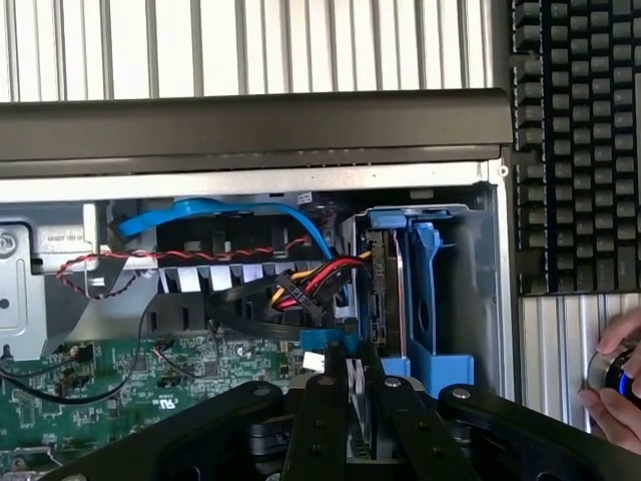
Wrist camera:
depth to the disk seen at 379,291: 20.0 centimeters
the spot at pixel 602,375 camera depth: 35.6 centimeters
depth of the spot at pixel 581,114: 32.9 centimeters
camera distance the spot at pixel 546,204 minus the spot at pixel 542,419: 23.9 centimeters
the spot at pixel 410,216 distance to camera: 22.1 centimeters
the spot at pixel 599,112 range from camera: 33.1 centimeters
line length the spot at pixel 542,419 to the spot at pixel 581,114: 32.8 centimeters
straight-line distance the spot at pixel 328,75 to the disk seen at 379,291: 24.4 centimeters
